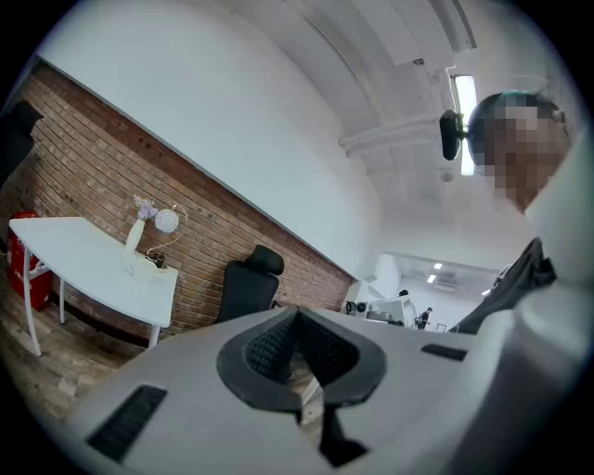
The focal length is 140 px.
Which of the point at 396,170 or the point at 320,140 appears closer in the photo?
the point at 320,140

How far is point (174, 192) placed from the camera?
0.74 m

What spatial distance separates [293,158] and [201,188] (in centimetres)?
81.5

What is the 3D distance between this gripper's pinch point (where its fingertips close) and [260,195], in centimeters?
103.0

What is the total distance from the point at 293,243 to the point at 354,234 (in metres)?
1.06

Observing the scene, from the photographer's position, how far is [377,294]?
3280 mm

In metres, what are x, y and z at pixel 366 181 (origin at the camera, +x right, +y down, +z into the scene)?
(1.172, -0.966, 2.154)

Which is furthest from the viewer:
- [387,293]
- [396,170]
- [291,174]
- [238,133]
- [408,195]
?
[387,293]

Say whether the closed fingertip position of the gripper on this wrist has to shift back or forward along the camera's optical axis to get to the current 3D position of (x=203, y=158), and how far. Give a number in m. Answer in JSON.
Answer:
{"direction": "forward", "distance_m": 0.613}

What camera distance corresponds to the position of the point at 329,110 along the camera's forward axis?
4.669 feet

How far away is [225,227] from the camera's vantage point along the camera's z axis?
100.7cm

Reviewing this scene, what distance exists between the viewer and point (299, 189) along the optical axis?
4.141ft

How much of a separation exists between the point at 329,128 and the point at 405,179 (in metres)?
1.61

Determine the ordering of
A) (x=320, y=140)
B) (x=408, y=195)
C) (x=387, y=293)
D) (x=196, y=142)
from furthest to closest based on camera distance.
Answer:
1. (x=387, y=293)
2. (x=408, y=195)
3. (x=320, y=140)
4. (x=196, y=142)

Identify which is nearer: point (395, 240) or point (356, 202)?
point (356, 202)

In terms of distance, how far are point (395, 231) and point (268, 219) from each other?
2.50m

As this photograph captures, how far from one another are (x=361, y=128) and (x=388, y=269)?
11.568 feet

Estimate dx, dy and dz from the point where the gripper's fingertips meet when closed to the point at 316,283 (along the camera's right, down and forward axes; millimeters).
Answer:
(239, 549, 1683)

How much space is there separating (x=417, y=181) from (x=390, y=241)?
120.8 cm

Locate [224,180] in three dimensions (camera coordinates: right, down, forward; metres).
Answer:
(-0.486, -0.384, 0.834)

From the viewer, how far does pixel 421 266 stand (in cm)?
403.8

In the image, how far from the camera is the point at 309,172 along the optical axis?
1.32m

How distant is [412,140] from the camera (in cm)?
115.4

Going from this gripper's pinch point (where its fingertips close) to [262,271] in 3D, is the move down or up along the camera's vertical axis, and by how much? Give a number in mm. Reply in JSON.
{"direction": "down", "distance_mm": 231}

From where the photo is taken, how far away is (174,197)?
744mm

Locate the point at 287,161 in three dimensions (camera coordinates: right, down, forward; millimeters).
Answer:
(-88, -668, 1137)

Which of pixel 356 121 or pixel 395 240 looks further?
pixel 395 240
